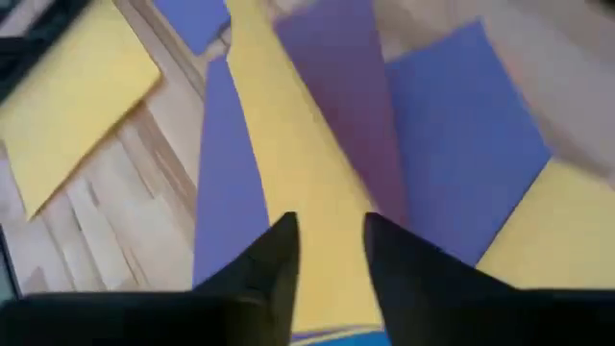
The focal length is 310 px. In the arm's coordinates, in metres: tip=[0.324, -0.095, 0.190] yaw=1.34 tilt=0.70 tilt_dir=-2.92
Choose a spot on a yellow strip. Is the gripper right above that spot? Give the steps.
Yellow strip: pixel (552, 248)
Spot straight below the gripper: (394, 245)
Offset right in the image ≈ 0.123 m
Offset up in the image ≈ -0.003 m
Image right, in the arm's axes = (cos(yaw), sin(yaw)) = (cos(1.34), sin(1.34)) = (0.229, 0.973)
Image up, in the arm's axes = (-sin(yaw), cos(yaw)) = (-0.973, 0.229)
Move = offset right × image right + offset up × image up = 0.123 × (0.229, 0.973) + (-0.003) × (-0.973, 0.229) = (0.031, 0.119) m
New position = tip + move = (0.324, -0.095) + (0.031, 0.119) = (0.355, 0.024) m
Distance to move = √(0.031² + 0.119²) = 0.123 m
Lined up (within 0.02 m)? 0.123 ≥ 0.02, so no
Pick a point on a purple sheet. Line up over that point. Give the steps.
Purple sheet: pixel (475, 152)
Spot straight below the gripper: (394, 245)
Offset right in the image ≈ 0.077 m
Offset up in the image ≈ 0.081 m
Image right, in the arm's axes = (cos(yaw), sin(yaw)) = (cos(1.34), sin(1.34)) = (0.229, 0.973)
Image up, in the arm's axes = (-sin(yaw), cos(yaw)) = (-0.973, 0.229)
Move = offset right × image right + offset up × image up = 0.077 × (0.229, 0.973) + 0.081 × (-0.973, 0.229) = (-0.061, 0.093) m
New position = tip + move = (0.324, -0.095) + (-0.061, 0.093) = (0.263, -0.002) m
Distance to move = √((-0.061)² + 0.093²) = 0.111 m
Lined up already (within 0.02 m)? 0.111 ≥ 0.02, so no
